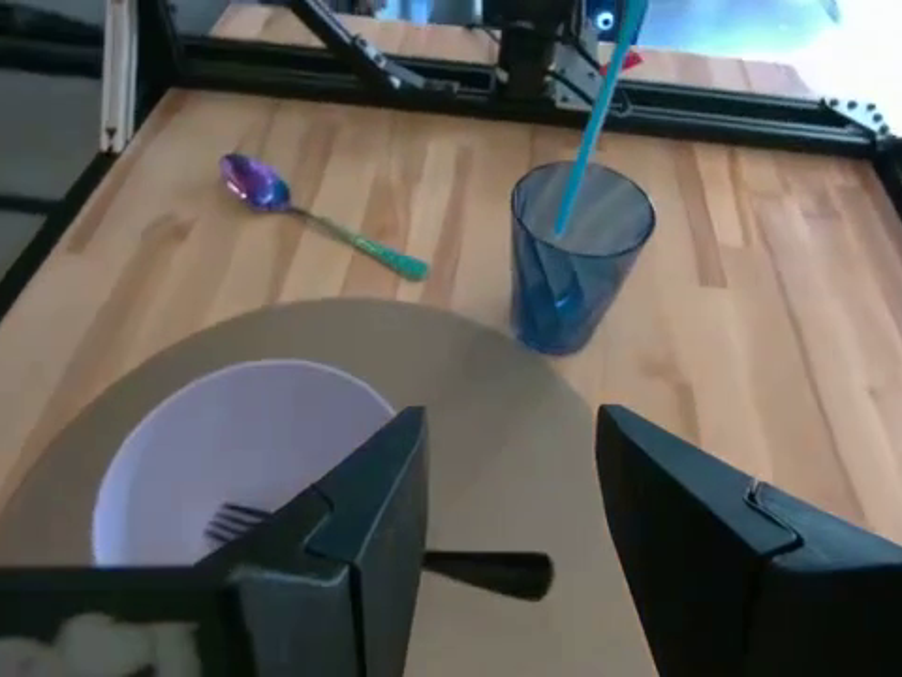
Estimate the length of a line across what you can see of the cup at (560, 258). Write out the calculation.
True span ≈ 7.4 cm
Endpoints: (513, 258), (636, 258)
Span in the image = 636 - 513 = 123 px
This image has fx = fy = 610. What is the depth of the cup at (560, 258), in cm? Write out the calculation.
Depth = focal length × true span / span in the image = 610 × 7.4 / 123 = 36.7 cm
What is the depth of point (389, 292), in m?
0.470
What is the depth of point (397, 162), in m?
0.567
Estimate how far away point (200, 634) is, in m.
0.034
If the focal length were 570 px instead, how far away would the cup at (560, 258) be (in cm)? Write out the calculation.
Depth = focal length × true span / span in the image = 570 × 7.4 / 123 = 34.3 cm
